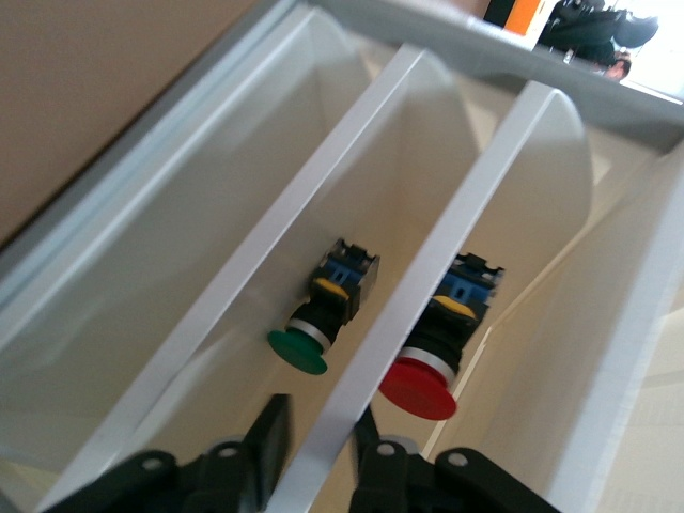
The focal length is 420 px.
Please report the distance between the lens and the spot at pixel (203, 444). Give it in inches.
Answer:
8.6in
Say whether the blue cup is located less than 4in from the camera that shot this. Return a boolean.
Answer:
I can't see the blue cup here.
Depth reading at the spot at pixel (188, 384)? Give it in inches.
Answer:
6.6in
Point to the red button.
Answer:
(433, 358)
